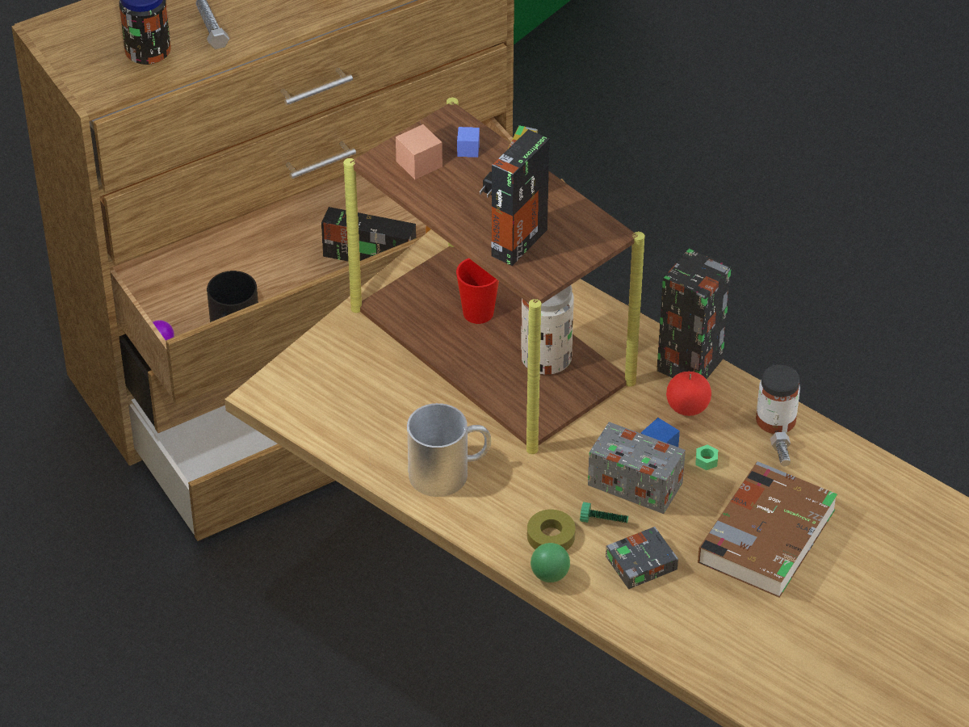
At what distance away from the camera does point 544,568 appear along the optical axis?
3.86 m

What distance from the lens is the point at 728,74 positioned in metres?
5.78

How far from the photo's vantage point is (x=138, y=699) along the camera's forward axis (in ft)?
15.21

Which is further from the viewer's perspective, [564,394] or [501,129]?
[501,129]

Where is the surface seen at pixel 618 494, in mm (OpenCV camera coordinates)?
(198, 194, 4001)

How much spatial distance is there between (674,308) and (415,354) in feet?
1.38

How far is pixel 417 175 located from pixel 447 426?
37.5 centimetres

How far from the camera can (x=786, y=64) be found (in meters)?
5.80

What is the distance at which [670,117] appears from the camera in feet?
18.65

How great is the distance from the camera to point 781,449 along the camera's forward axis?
404.8cm

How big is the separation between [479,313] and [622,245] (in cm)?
37.0

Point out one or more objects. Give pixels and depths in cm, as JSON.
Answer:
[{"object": "block", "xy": [467, 141], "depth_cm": 404.1}]

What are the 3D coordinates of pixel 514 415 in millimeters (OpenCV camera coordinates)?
(46, 79, 4106)

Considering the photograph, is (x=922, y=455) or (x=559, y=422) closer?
(x=559, y=422)

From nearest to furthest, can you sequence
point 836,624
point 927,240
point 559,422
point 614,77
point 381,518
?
1. point 836,624
2. point 559,422
3. point 381,518
4. point 927,240
5. point 614,77

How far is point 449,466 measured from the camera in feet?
13.00

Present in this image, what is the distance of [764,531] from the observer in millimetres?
3913
